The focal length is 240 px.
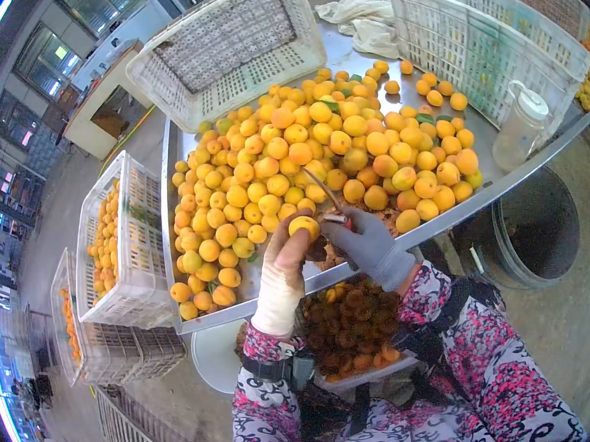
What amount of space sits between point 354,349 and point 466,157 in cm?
46.9

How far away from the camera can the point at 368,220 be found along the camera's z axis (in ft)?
0.894

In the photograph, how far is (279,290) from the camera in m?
0.281

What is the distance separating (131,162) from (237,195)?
0.494 meters

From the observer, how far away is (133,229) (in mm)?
545

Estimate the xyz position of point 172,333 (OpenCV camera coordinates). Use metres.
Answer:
(-0.545, 0.502, 0.871)

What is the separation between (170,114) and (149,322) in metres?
0.693

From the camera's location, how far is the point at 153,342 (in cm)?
74.8

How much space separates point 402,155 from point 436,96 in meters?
0.234

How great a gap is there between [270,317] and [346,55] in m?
0.762

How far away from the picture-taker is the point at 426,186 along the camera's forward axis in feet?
1.155

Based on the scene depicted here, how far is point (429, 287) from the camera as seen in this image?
9.13 inches

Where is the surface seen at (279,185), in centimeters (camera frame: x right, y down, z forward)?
(-3.0, -6.9, 46.2)

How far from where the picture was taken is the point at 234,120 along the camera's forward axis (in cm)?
61.6

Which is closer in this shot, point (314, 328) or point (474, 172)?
point (474, 172)

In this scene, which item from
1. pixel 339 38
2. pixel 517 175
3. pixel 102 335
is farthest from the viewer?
pixel 339 38

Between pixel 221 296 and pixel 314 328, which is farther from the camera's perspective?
pixel 314 328

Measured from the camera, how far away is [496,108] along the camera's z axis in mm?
354

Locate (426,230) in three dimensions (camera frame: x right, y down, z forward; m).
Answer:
(0.212, 0.015, 0.345)

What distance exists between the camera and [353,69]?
60.2 cm

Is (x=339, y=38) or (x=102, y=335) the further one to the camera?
(x=339, y=38)

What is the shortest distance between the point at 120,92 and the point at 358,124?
9.947 feet

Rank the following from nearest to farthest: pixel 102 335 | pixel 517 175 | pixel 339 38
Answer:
pixel 517 175
pixel 102 335
pixel 339 38
